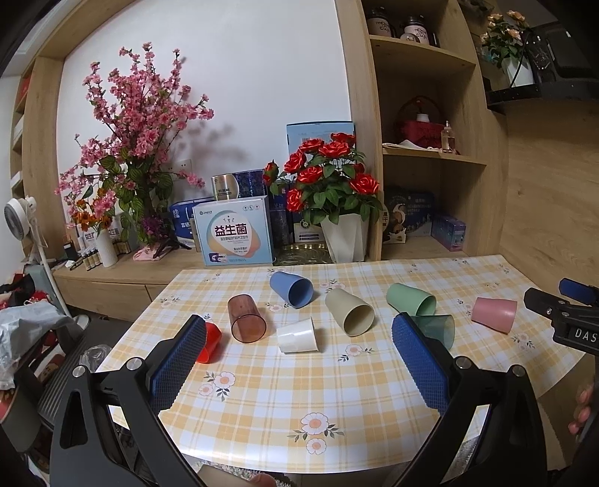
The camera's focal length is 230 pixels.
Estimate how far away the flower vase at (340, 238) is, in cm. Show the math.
Physical size ≈ 13.4 cm
Endpoints: (325, 240), (367, 237)
Size in pixels = √((367 - 325)² + (240 - 237)²) = 42 px
Distance = focal length × physical size / size in pixels = 230 × 13.4 / 42 = 73.4 cm
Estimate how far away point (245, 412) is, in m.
0.275
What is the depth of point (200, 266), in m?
0.842
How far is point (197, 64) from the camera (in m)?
0.772
